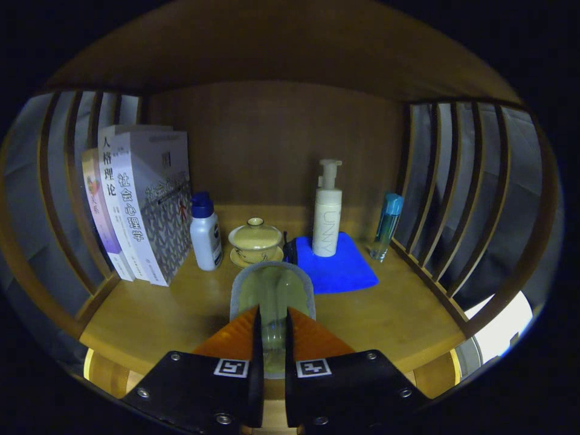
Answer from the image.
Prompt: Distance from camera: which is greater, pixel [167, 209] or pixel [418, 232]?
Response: Pixel [418, 232]

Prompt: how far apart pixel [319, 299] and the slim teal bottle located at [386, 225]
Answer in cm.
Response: Approximately 18.7 cm

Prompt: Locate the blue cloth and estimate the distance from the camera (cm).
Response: [337, 268], 29.4 cm

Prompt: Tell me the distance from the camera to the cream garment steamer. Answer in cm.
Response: Cream garment steamer not visible

